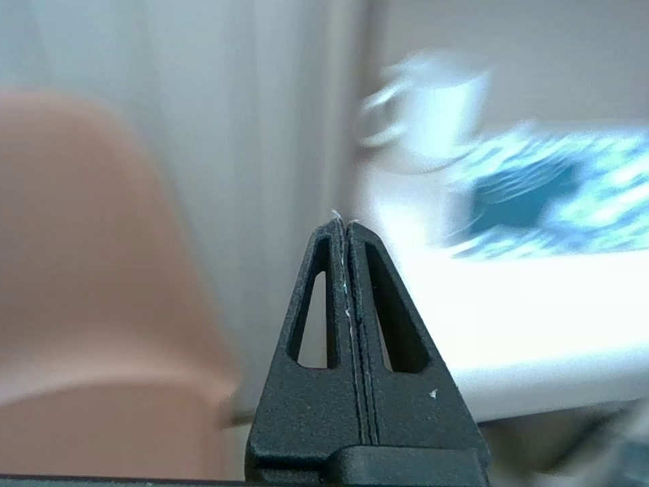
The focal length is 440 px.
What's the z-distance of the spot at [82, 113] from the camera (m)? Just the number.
0.490
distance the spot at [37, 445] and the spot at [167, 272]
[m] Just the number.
0.293
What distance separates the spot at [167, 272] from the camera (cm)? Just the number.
57.8
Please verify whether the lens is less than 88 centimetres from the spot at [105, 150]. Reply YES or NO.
YES
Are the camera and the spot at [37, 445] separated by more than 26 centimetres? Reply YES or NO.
YES
